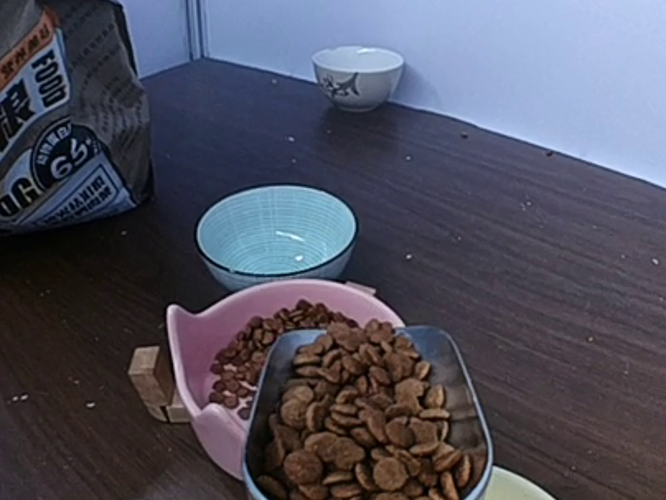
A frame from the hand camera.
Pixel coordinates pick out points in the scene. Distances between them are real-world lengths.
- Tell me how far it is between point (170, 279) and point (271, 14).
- Roughly 57.1 cm in a straight line.
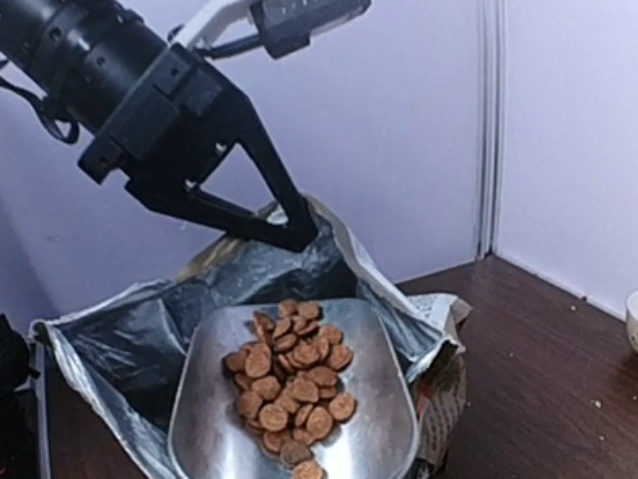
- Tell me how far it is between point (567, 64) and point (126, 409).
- Roughly 73.3 cm in a straight line.
